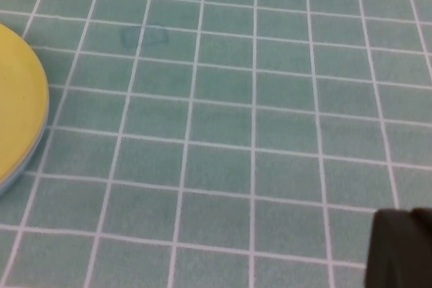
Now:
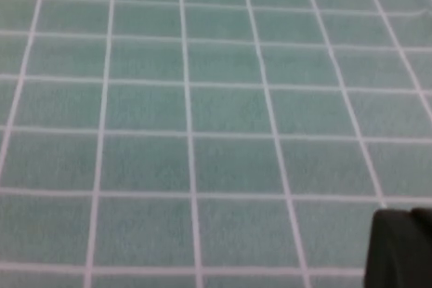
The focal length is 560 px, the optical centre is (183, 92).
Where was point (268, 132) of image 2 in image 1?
[319, 200]
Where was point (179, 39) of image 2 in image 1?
[250, 105]
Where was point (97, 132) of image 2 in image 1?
[177, 189]
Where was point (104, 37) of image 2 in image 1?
[187, 100]
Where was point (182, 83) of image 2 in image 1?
[249, 148]
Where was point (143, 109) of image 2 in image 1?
[215, 171]
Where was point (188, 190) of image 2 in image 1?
[247, 248]
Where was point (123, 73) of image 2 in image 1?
[201, 136]
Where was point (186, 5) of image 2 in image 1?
[258, 71]
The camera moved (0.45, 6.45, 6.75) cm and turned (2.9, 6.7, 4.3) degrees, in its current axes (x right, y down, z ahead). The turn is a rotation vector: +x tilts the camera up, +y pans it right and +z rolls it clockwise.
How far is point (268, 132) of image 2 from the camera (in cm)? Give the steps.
Same point in image 1: (319, 200)
Lens distortion: small
With the camera's turn undone = (319, 200) rotated by (-2.9, -6.7, -4.3) degrees = (261, 219)
Shift in y = 219 - 132 = 87 px
Pixels from centre = 219 - 92 = 127 px
Depth = (focal length * move down - pixels from centre * move ahead) / shift = (560 * 6.45 - 127 * 6.75) / 87 = (3612 - 857.25) / 87 = 2754.75 / 87 = 31.7 cm
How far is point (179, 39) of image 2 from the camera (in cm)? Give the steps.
Same point in image 1: (250, 105)
Lens distortion: small
With the camera's turn undone = (250, 105) rotated by (-2.9, -6.7, -4.3) degrees = (186, 131)
Shift in y = 131 - 39 = 92 px
Pixels from centre = 131 - 92 = 39 px
Depth = (focal length * move down - pixels from centre * move ahead) / shift = (560 * 6.45 - 39 * 6.75) / 92 = (3612 - 263.25) / 92 = 3348.75 / 92 = 36.4 cm
